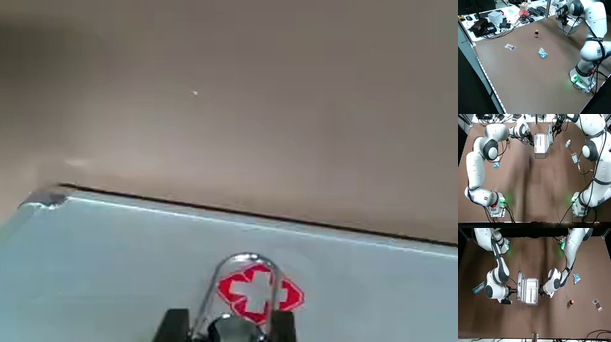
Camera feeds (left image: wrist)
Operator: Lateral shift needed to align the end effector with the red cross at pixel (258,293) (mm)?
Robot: right by 8 mm
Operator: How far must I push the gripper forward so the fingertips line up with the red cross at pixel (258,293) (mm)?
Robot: 33 mm
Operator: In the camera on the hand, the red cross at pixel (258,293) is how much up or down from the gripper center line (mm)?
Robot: up by 2 mm
